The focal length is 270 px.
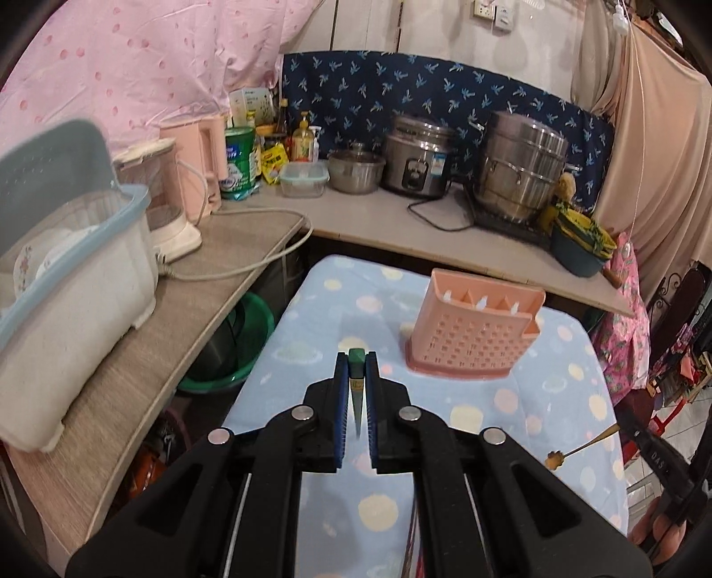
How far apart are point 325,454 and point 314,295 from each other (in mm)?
435

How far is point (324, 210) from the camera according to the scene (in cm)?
72.0

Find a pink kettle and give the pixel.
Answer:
(196, 174)

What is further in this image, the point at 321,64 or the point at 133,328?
the point at 321,64

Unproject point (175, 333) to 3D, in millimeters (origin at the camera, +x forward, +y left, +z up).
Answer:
(321, 255, -63)

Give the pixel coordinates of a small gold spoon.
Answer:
(579,449)

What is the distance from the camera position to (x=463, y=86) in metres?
0.773

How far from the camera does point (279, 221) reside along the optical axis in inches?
23.27

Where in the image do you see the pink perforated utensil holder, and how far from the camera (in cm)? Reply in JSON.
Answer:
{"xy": [476, 334], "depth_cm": 32.8}

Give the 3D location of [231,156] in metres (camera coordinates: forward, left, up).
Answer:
(0.632, 0.344, 0.363)

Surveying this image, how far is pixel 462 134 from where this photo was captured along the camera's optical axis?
0.909 meters

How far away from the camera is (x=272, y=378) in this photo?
35.1 cm

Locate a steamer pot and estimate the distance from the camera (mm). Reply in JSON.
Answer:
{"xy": [521, 174], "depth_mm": 614}

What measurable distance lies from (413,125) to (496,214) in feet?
1.222

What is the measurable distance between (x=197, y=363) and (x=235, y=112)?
34.04 inches

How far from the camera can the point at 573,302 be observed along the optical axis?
67.6cm

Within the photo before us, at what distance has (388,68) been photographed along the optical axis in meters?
0.799

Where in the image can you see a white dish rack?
(67,276)

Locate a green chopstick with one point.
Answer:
[355, 356]

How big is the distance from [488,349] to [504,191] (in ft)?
1.819

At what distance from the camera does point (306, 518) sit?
0.217 metres

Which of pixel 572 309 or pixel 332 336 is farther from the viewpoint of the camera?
pixel 572 309

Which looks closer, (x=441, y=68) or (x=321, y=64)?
(x=441, y=68)
